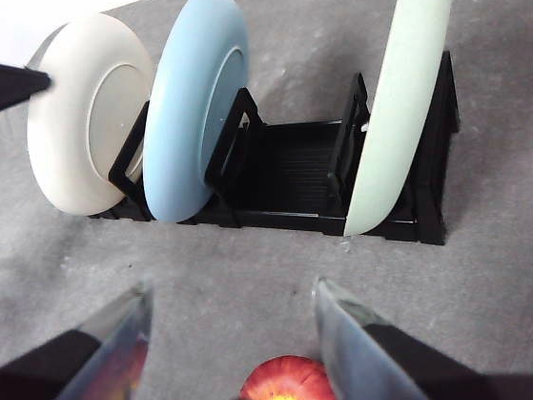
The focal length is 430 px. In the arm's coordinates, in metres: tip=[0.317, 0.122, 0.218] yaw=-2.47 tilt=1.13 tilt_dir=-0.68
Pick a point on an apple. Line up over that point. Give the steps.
Apple: at (290, 387)
Where the gripper would land: below the picture
Error right in the picture ≈ -0.028 m
Error up in the picture ≈ 0.016 m
Picture right, in the arm's axes = (cos(yaw), sin(yaw)) = (cos(-2.47), sin(-2.47)) = (-0.783, -0.622)
Picture up, in the arm's axes = (-sin(yaw), cos(yaw)) = (0.622, -0.783)
Move = error right · picture right + error up · picture up = -0.028 · (-0.783, -0.622) + 0.016 · (0.622, -0.783) = (0.032, 0.005) m
New position = tip + move = (0.317, 0.122) + (0.032, 0.005) = (0.349, 0.127) m
Length of the move = √(0.032² + 0.005²) = 0.032 m
Already lined up (within 0.02 m)? 0.032 ≥ 0.02, so no
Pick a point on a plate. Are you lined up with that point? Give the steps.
Plate: at (97, 64)
Where the gripper would land: below the picture
Error right in the picture ≈ -0.155 m
Error up in the picture ≈ 0.284 m
Picture right, in the arm's axes = (cos(yaw), sin(yaw)) = (cos(-2.47), sin(-2.47)) = (-0.783, -0.622)
Picture up, in the arm's axes = (-sin(yaw), cos(yaw)) = (0.622, -0.783)
Move = error right · picture right + error up · picture up = -0.155 · (-0.783, -0.622) + 0.284 · (0.622, -0.783) = (0.298, -0.126) m
New position = tip + move = (0.317, 0.122) + (0.298, -0.126) = (0.615, -0.004) m
Length of the move = √(0.298² + (-0.126)²) = 0.324 m
Lined up (within 0.02 m)? 0.324 ≥ 0.02, so no
